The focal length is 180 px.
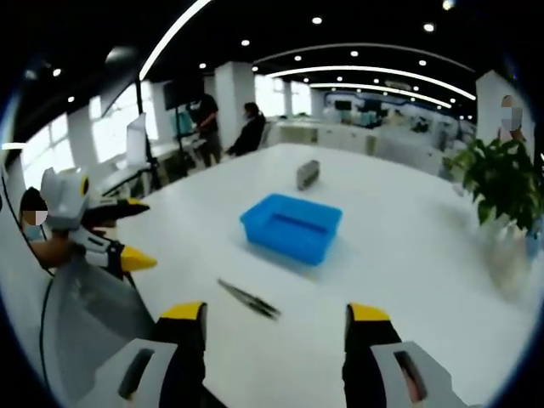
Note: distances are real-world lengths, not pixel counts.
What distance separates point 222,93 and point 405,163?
375.2 centimetres

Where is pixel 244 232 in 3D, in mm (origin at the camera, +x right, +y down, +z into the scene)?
(-66, 33, 397)

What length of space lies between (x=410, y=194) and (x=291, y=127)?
10.178 ft

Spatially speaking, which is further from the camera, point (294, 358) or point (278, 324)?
point (278, 324)

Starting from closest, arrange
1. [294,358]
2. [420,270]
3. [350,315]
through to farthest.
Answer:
1. [350,315]
2. [294,358]
3. [420,270]

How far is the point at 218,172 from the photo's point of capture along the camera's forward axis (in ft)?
2.557

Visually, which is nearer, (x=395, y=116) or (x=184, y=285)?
(x=184, y=285)

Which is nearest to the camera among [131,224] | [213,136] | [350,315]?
[350,315]

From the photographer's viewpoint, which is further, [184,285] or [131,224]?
[131,224]

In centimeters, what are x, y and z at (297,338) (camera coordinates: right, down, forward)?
(3.0, 15.8, 19.6)

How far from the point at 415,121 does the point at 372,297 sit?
523.1 centimetres

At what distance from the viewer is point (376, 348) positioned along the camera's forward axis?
0.050 m

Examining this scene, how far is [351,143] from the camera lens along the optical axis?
228.1 cm

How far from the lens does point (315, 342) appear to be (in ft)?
0.619

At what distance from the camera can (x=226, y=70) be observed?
9.130 ft

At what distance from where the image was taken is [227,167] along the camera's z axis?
0.837 meters

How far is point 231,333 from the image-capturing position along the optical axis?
0.672 ft

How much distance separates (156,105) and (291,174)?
4.162m

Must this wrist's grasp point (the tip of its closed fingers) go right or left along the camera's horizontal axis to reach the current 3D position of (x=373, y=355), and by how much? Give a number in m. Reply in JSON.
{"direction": "right", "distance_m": 0.035}

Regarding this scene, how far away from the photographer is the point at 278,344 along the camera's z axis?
190mm

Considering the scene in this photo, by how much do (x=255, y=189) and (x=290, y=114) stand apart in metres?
5.669

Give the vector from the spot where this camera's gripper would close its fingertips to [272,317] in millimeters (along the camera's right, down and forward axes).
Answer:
(-6, 79, 101)

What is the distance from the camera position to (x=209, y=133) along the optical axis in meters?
2.220

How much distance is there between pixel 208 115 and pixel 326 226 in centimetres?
241.5

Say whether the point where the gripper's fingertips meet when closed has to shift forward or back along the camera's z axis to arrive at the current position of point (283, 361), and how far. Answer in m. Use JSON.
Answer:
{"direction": "forward", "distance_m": 0.044}

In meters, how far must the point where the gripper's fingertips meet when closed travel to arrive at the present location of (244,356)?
0.131

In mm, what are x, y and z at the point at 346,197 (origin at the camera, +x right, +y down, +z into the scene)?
(215, -59, 506)
